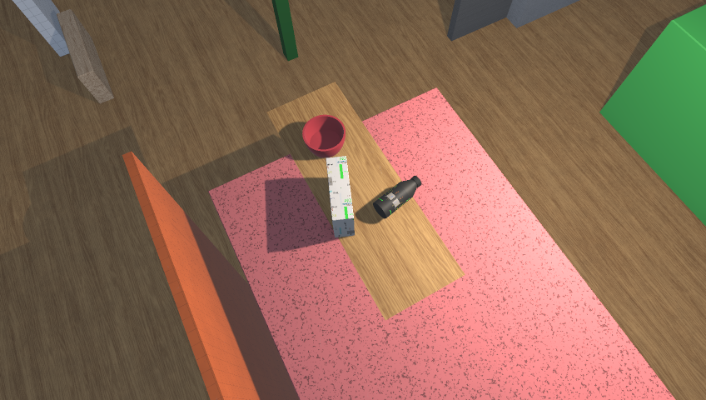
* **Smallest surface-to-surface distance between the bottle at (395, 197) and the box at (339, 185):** 5.4 cm
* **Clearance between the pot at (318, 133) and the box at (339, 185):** 5.5 cm
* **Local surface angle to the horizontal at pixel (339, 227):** 90°
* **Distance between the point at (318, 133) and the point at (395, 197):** 30.0 cm
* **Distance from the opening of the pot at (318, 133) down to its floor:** 4.9 cm
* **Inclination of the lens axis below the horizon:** 65°
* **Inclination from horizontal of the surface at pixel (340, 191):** 0°
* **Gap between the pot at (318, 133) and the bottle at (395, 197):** 17.4 cm
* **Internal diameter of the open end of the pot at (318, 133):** 10.4 cm
